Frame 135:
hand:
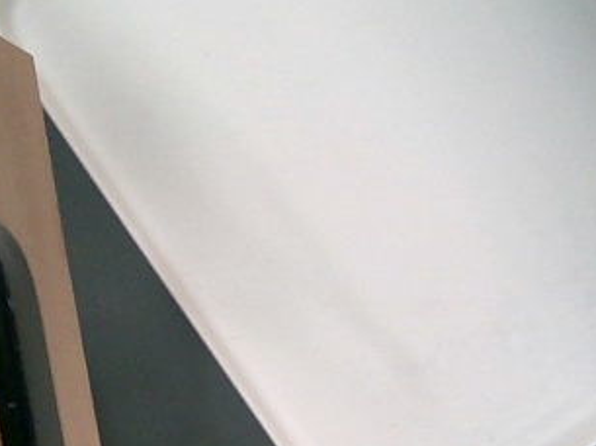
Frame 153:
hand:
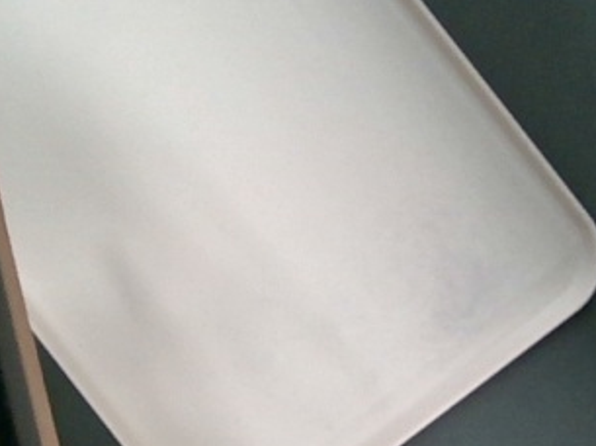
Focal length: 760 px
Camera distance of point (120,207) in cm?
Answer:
41.8 centimetres
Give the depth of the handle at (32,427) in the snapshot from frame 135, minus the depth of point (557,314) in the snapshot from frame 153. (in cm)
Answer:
-26.1 centimetres
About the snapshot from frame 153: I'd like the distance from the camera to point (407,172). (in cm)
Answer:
41.0 centimetres
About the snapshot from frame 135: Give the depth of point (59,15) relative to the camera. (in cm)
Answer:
42.7 centimetres
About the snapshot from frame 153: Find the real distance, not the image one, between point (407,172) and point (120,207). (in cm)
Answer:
15.8 centimetres
